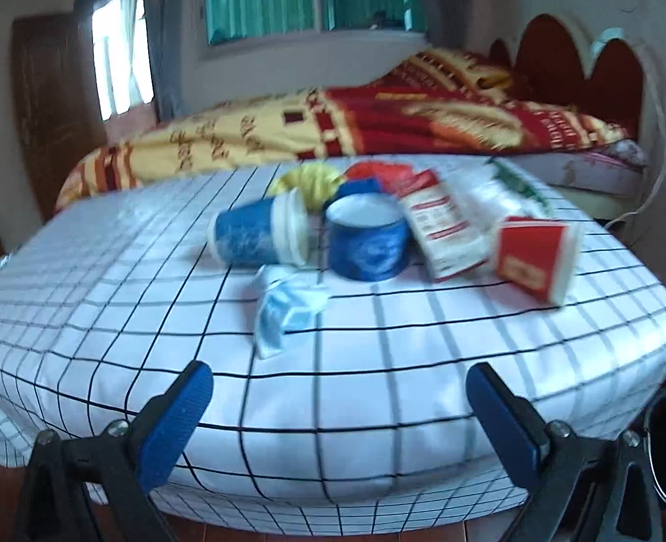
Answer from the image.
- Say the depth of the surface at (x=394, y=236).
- 23.8 centimeters
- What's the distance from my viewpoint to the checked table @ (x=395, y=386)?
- 16.9 centimeters
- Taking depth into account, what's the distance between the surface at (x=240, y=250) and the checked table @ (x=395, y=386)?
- 16.6 centimeters
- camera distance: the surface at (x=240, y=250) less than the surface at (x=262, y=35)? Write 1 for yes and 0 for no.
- 1
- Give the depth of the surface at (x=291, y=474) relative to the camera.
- 14.5 centimeters
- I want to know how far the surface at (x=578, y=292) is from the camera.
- 21.0 centimeters
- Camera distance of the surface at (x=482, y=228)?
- 22.1 centimeters
